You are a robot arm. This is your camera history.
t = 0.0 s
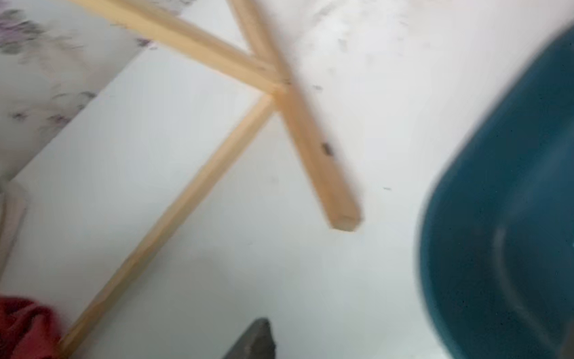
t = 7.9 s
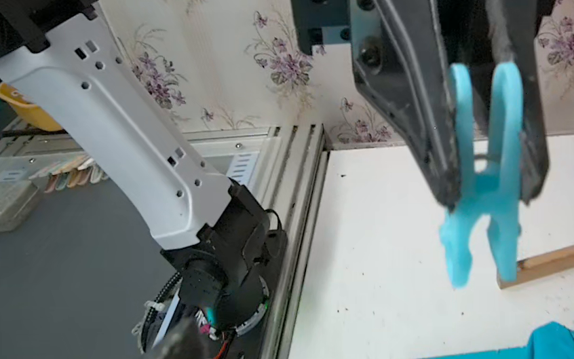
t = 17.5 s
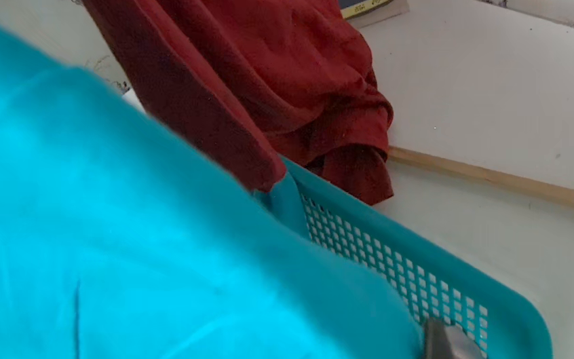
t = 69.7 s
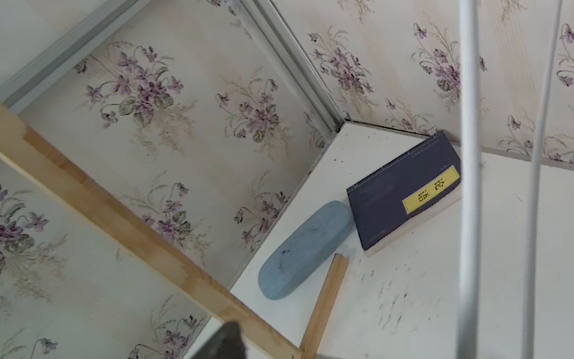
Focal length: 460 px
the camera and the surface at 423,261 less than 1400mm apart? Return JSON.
{"estimate": true}
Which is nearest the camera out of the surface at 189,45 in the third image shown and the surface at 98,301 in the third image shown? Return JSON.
{"estimate": "surface at 98,301 in the third image shown"}
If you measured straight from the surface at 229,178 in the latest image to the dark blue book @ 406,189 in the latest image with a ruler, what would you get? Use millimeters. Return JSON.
{"estimate_mm": 313}
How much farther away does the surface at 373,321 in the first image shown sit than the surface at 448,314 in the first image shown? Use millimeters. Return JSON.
{"estimate_mm": 100}
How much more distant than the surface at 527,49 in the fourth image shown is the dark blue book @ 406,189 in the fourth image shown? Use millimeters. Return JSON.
{"estimate_mm": 195}
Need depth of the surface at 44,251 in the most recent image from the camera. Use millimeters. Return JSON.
{"estimate_mm": 714}
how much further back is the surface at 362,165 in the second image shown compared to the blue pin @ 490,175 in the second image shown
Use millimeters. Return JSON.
{"estimate_mm": 582}
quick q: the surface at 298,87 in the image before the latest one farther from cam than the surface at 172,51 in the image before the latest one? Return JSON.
{"estimate": true}
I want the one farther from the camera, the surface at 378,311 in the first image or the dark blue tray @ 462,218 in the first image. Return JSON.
{"estimate": "surface at 378,311 in the first image"}
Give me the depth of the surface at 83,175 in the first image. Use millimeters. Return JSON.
{"estimate_mm": 647}
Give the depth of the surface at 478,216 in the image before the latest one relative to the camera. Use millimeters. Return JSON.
{"estimate_mm": 439}
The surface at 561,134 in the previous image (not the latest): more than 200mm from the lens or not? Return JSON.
{"estimate": true}
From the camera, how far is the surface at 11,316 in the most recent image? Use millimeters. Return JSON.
{"estimate_mm": 712}
